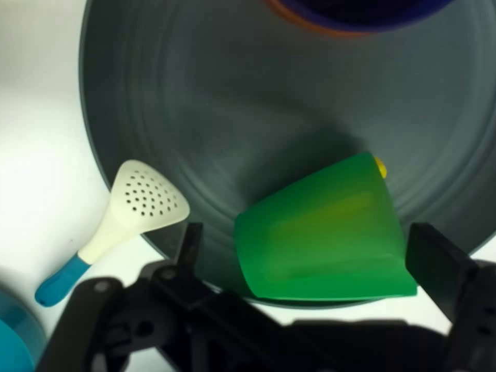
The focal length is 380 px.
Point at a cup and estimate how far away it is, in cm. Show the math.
Location: (322, 233)
Edge pixels: (238, 263), (399, 221)
Span in pixels = sqrt((399 - 238)^2 + (263 - 221)^2) = 166 px
True span: about 8.4 cm
Distance from the camera = focal length * true span / span in pixels = 380 * 8.4 / 166 = 19.2 cm
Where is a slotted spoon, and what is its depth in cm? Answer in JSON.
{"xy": [144, 198], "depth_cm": 19.0}
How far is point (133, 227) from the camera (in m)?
0.203
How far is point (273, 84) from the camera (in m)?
0.219
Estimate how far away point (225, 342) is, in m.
0.084
